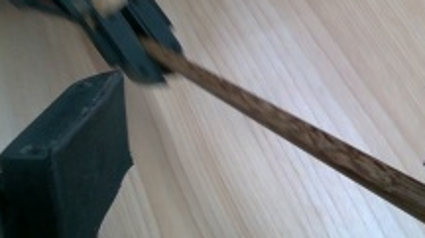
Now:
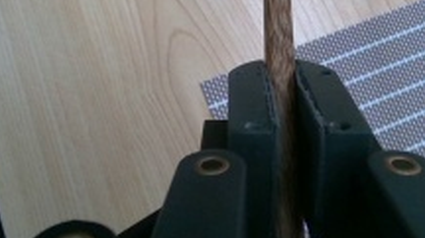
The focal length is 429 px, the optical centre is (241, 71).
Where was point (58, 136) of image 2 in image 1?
out of view
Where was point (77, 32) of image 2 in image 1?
out of view
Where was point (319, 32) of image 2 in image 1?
out of view
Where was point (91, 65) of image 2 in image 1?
out of view
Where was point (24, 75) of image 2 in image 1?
out of view
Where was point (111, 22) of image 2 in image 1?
out of view
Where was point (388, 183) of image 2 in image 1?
on the gripper
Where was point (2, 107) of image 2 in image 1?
out of view
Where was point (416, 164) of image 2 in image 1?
on the gripper
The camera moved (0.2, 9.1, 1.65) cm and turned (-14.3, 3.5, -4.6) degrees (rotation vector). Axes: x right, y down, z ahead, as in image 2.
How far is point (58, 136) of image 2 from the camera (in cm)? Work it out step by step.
In image 1: out of view, so can't triangulate
Depth by eye ≈ 18.9 cm
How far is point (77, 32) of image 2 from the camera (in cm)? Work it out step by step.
In image 1: out of view, so can't triangulate
Depth by eye ≈ 20.1 cm
